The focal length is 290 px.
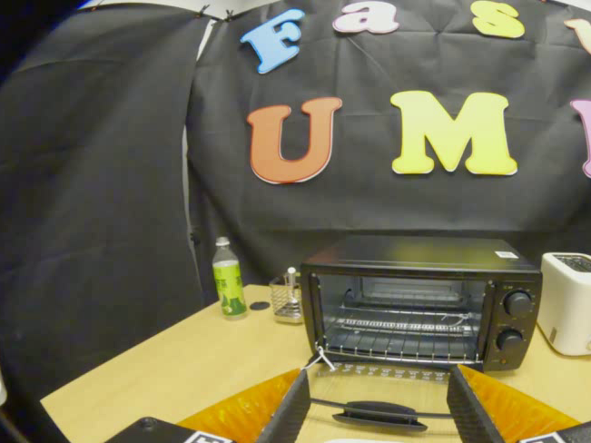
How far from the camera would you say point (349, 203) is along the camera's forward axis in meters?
0.767

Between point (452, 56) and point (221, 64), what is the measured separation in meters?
0.805

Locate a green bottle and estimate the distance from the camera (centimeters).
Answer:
(229, 279), 60.6 centimeters

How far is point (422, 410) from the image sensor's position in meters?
0.255

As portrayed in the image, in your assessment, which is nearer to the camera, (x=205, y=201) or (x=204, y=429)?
(x=204, y=429)

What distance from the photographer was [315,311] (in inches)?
15.91

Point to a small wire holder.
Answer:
(287, 297)

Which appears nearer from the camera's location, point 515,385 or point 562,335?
point 515,385

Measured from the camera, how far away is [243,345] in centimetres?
49.3

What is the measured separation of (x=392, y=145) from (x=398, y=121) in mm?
89

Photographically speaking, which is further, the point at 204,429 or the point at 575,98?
the point at 575,98

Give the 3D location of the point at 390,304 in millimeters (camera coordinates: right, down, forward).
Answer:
(180, 184, 521)

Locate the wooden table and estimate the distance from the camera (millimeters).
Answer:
(175, 372), 400 millimeters

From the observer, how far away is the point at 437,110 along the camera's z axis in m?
0.688

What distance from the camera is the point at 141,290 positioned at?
0.822m

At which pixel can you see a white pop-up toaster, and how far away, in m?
[582,302], 0.246 m

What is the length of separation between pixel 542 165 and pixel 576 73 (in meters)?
0.462

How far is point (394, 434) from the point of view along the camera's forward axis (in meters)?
0.225

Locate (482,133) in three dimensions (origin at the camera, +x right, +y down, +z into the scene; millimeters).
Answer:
(470, -292, 632)

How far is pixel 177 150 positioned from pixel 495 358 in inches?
42.40

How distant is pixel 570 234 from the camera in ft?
1.672

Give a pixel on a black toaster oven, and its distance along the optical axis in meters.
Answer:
[420,300], 0.505 meters
